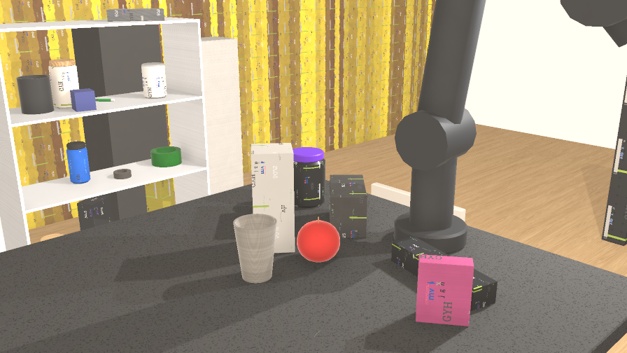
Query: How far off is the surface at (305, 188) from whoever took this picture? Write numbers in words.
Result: one hundred twenty-four centimetres
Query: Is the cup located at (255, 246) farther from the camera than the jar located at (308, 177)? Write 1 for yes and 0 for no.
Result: 0
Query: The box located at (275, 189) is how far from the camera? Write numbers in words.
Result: one hundred one centimetres
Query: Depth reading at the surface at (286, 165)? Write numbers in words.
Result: one hundred centimetres
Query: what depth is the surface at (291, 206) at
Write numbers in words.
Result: one hundred two centimetres
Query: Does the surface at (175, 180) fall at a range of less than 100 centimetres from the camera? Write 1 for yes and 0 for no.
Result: 0
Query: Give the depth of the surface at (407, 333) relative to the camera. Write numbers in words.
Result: eighty centimetres
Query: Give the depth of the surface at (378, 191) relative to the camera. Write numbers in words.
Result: two hundred seventy-four centimetres
